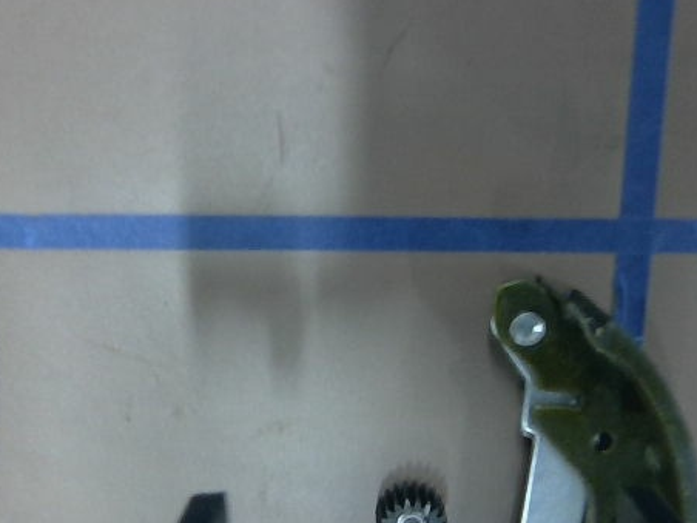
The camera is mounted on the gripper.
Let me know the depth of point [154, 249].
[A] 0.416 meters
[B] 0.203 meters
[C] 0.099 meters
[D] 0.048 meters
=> [B]
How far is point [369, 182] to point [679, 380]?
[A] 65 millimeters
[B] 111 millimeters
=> [B]
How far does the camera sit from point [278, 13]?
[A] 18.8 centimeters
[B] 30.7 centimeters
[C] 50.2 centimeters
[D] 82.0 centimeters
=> [A]
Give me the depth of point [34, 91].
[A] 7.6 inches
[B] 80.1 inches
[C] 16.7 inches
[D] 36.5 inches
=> [A]
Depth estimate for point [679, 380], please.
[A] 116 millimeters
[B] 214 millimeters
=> [B]
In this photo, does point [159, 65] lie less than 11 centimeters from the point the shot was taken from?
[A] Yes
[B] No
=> [B]
